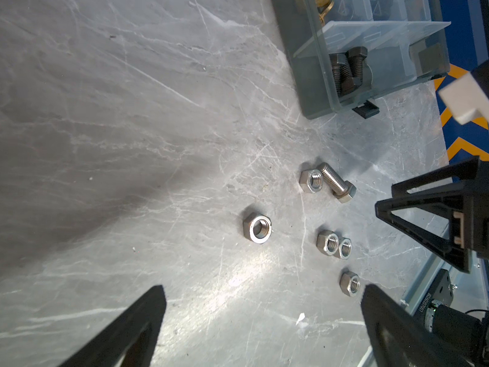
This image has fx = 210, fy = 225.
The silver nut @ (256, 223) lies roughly 9.9 cm from the fingertips.
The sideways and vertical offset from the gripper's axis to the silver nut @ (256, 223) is 0.8 cm left and 3.3 cm down.
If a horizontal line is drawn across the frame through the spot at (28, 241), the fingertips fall below it.
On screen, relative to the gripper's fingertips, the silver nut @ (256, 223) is higher.
